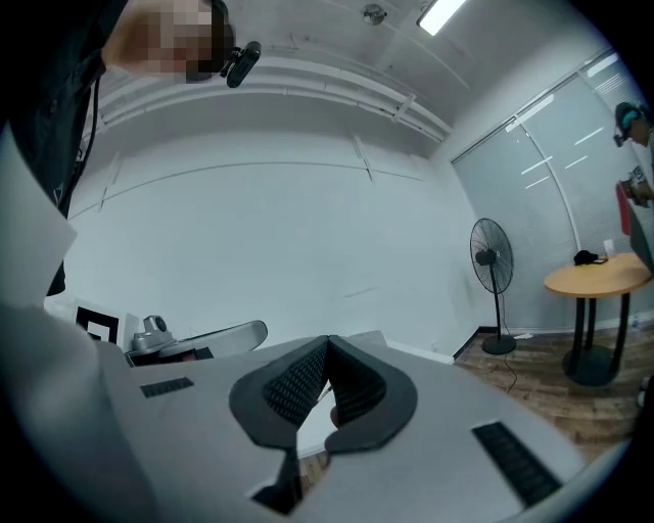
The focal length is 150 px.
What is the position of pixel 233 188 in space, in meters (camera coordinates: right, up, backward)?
(-0.656, 0.502, -0.911)

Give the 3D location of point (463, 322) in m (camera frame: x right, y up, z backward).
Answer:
(1.616, -0.736, -1.420)

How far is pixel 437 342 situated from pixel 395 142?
2.484 meters

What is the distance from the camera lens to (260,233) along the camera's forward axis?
91.7cm

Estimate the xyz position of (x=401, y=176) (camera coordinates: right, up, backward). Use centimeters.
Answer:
(82.5, 96.1, -152.4)

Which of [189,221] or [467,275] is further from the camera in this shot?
[467,275]

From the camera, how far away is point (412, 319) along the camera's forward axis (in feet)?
3.816

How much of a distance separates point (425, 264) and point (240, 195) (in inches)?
65.41

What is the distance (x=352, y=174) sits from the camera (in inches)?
50.14

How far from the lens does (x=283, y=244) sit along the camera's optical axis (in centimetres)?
95.3

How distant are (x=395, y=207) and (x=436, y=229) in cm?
63.5

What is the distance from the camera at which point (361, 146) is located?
4.602 feet

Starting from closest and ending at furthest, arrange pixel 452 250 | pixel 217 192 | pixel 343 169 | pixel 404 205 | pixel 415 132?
pixel 217 192 → pixel 343 169 → pixel 404 205 → pixel 452 250 → pixel 415 132

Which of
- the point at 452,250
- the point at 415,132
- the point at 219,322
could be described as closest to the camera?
the point at 219,322

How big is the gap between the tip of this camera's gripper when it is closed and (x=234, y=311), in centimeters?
88.8

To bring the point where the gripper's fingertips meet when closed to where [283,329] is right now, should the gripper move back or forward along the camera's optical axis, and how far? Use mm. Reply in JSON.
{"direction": "forward", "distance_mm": 740}

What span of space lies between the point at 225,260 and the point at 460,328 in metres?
2.356

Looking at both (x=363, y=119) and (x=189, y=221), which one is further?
(x=363, y=119)

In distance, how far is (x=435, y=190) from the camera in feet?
5.693

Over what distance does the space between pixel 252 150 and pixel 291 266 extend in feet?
3.293

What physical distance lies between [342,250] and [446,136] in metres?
2.322

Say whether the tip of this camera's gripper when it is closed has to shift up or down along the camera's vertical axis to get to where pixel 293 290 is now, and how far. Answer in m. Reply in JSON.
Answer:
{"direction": "down", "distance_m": 0.129}

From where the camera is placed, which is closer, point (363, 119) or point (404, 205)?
point (404, 205)

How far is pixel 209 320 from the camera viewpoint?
2.364 ft

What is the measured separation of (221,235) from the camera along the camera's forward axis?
2.736 ft

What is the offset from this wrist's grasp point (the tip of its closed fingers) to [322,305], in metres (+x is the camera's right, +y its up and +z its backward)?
(-0.030, -0.233, -0.845)

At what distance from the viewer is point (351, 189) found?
1226 mm
